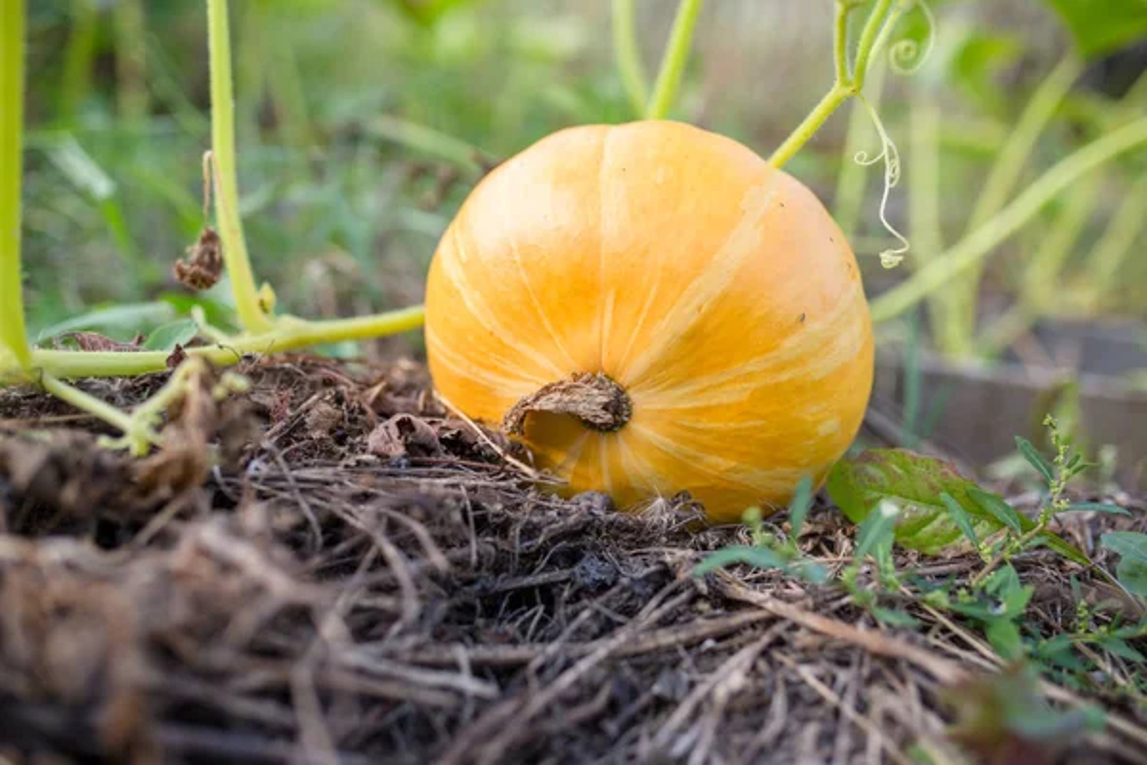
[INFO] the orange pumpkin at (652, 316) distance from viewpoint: 51 cm
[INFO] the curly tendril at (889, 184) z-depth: 53 cm
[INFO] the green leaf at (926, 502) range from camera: 54 cm
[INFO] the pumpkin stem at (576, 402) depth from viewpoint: 51 cm
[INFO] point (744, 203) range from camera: 52 cm
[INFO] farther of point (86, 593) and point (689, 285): Point (689, 285)
